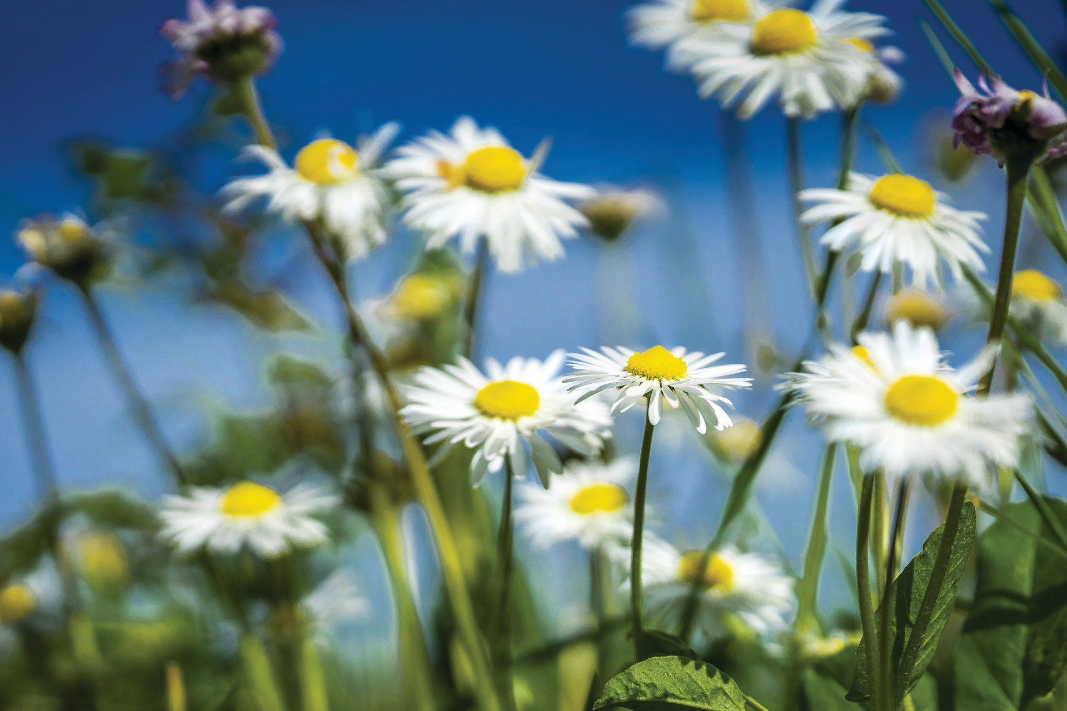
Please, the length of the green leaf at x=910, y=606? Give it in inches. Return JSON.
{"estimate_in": 1}
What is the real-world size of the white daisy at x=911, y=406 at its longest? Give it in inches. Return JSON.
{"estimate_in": 1}
